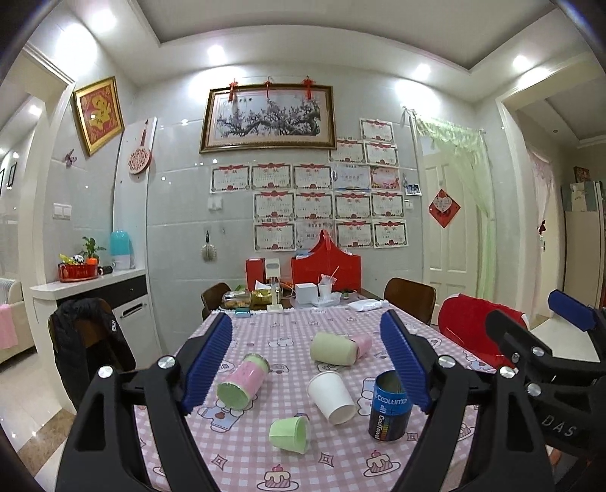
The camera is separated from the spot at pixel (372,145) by 1568 millimetres.
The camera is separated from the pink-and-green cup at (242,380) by 379 millimetres.
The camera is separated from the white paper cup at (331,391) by 352 millimetres.
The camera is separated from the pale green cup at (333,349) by 524 millimetres.
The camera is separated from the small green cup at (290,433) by 253 millimetres.
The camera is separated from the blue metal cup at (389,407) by 257 millimetres.
